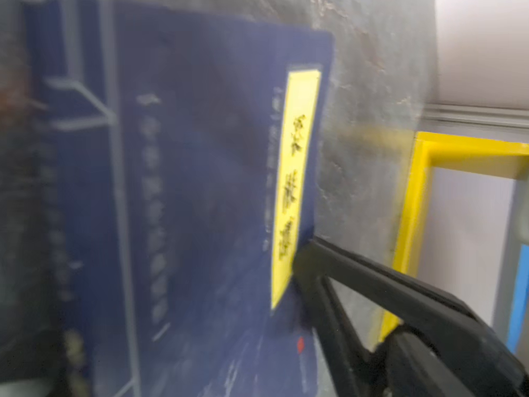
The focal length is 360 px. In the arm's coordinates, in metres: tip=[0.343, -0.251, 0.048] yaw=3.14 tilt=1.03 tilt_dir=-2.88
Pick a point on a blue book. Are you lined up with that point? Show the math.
Blue book: pixel (191, 300)
Going straight down, the gripper lands at: (182, 331)
Gap right in the image ≈ 0.005 m
Gap up in the image ≈ 0.007 m
Image right, in the arm's axes = (cos(yaw), sin(yaw)) = (cos(3.14), sin(3.14)) = (-1.000, 0.002)
Image up, in the arm's axes = (-sin(yaw), cos(yaw)) = (-0.002, -1.000)
Move = gap right * image right + gap up * image up = 0.005 * (-1.000, 0.002) + 0.007 * (-0.002, -1.000) = (-0.005, -0.007) m
New position = tip + move = (0.343, -0.251) + (-0.005, -0.007) = (0.338, -0.258) m
Length of the move = sqrt((-0.005)^2 + (-0.007)^2) = 0.009 m
Lined up (within 0.02 m)? 0.009 < 0.02, so yes
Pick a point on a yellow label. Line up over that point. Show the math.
Yellow label: pixel (297, 127)
Going straight down, the gripper lands at: (182, 331)
Gap right in the image ≈ 0.075 m
Gap up in the image ≈ 0.046 m
Image right, in the arm's axes = (cos(yaw), sin(yaw)) = (cos(3.14), sin(3.14)) = (-1.000, 0.002)
Image up, in the arm's axes = (-sin(yaw), cos(yaw)) = (-0.002, -1.000)
Move = gap right * image right + gap up * image up = 0.075 * (-1.000, 0.002) + 0.046 * (-0.002, -1.000) = (-0.075, -0.046) m
New position = tip + move = (0.343, -0.251) + (-0.075, -0.046) = (0.268, -0.297) m
Length of the move = sqrt((-0.075)^2 + (-0.046)^2) = 0.088 m
Lined up before the move (within 0.02 m)? 0.088 >= 0.02, so no
